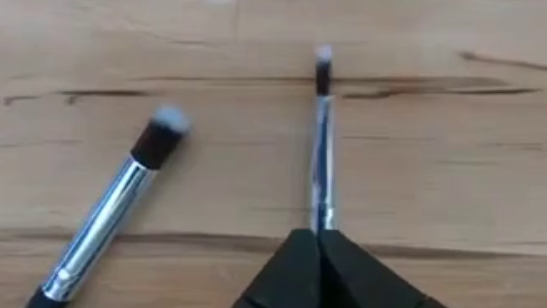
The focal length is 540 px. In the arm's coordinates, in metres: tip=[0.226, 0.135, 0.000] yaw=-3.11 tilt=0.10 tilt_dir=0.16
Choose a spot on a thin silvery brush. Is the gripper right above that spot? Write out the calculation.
Thin silvery brush: at (322, 142)
Spot straight below the gripper: (324, 224)
Error right in the image ≈ -0.001 m
Error up in the image ≈ 0.019 m
Image right, in the arm's axes = (cos(yaw), sin(yaw)) = (cos(-3.11), sin(-3.11)) = (-1.000, -0.032)
Image up, in the arm's axes = (-sin(yaw), cos(yaw)) = (0.032, -1.000)
Move = error right · image right + error up · image up = -0.001 · (-1.000, -0.032) + 0.019 · (0.032, -1.000) = (0.002, -0.019) m
New position = tip + move = (0.226, 0.135) + (0.002, -0.019) = (0.228, 0.116) m
Distance to move = √(0.002² + (-0.019)²) = 0.019 m
Lined up (within 0.02 m)? 0.019 < 0.02, so yes
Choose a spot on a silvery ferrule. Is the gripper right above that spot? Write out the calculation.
Silvery ferrule: at (319, 210)
Spot straight below the gripper: (324, 224)
Error right in the image ≈ -0.002 m
Error up in the image ≈ 0.004 m
Image right, in the arm's axes = (cos(yaw), sin(yaw)) = (cos(-3.11), sin(-3.11)) = (-1.000, -0.032)
Image up, in the arm's axes = (-sin(yaw), cos(yaw)) = (0.032, -1.000)
Move = error right · image right + error up · image up = -0.002 · (-1.000, -0.032) + 0.004 · (0.032, -1.000) = (0.002, -0.004) m
New position = tip + move = (0.226, 0.135) + (0.002, -0.004) = (0.228, 0.131) m
Distance to move = √(0.002² + (-0.004)²) = 0.004 m
Lined up (within 0.02 m)? 0.004 < 0.02, so yes
